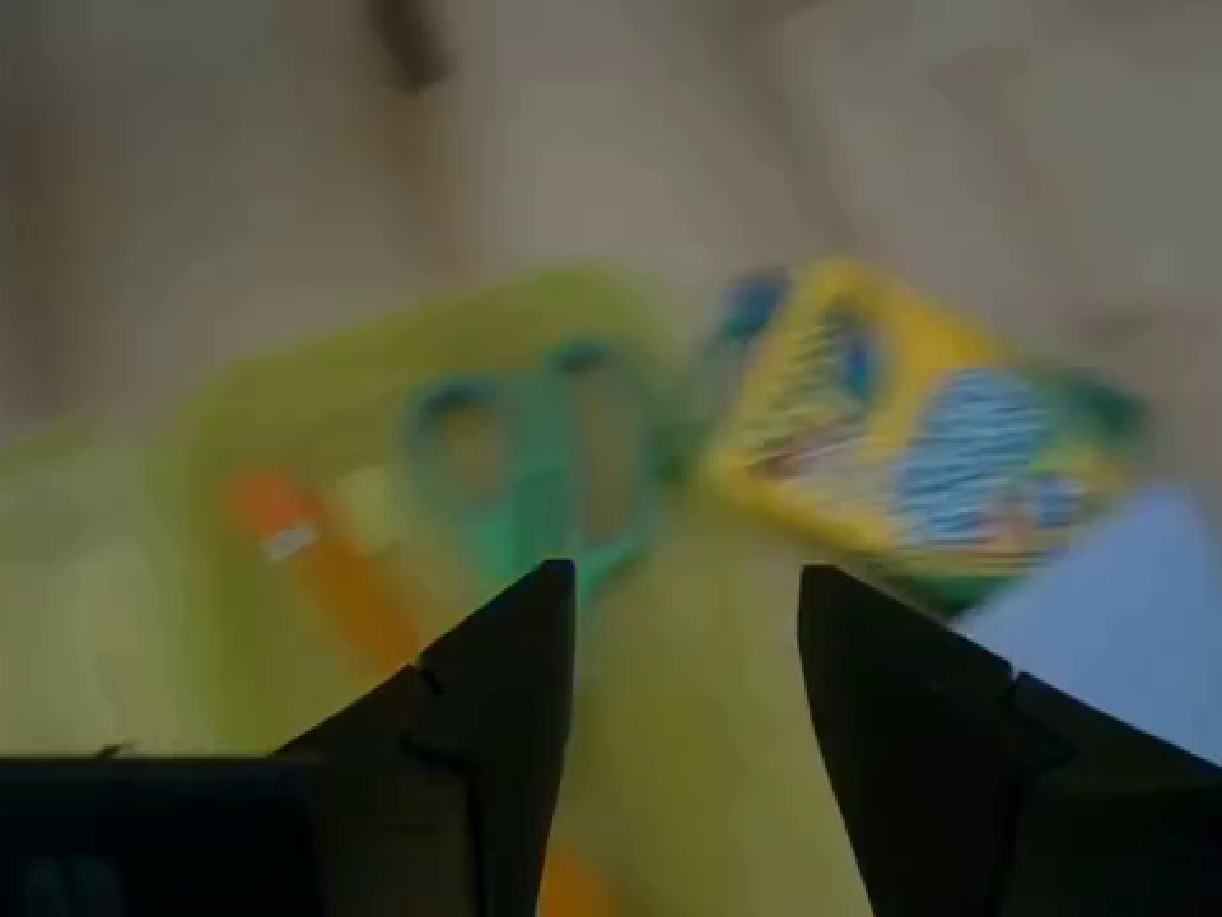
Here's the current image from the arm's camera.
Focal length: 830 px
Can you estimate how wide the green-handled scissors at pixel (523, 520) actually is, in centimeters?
About 6.6 cm.
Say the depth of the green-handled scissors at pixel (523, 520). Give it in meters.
It's roughly 0.231 m from the lens.
